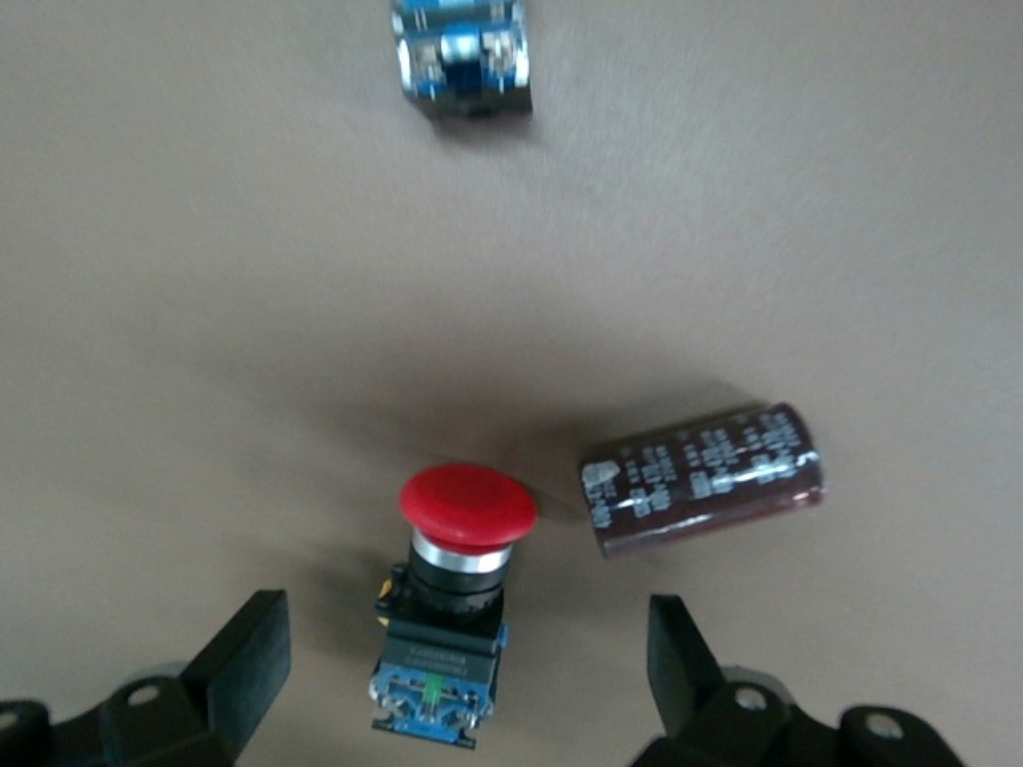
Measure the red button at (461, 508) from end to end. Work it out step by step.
Physical span ≈ 3.6 cm
Edges: (402, 508), (534, 508)
Span in the image = 534 − 402 = 132 px
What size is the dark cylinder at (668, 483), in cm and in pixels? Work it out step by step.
Physical span ≈ 6.0 cm
Edges: (588, 504), (815, 447)
Span in the image = √((815 − 588)² + (504 − 447)²) = 234 px
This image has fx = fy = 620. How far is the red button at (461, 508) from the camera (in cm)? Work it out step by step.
Depth = focal length × physical span / span in the image = 620 × 3.6 / 132 = 16.9 cm
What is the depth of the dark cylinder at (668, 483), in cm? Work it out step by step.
Depth = focal length × physical span / span in the image = 620 × 6.0 / 234 = 15.9 cm
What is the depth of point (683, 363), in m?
0.18
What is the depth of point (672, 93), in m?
0.17
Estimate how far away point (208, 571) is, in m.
0.20
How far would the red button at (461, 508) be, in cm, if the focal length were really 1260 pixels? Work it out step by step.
Depth = focal length × physical span / span in the image = 1260 × 3.6 / 132 = 34.4 cm
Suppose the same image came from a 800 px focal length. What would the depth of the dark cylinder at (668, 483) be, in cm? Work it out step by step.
Depth = focal length × physical span / span in the image = 800 × 6.0 / 234 = 20.5 cm
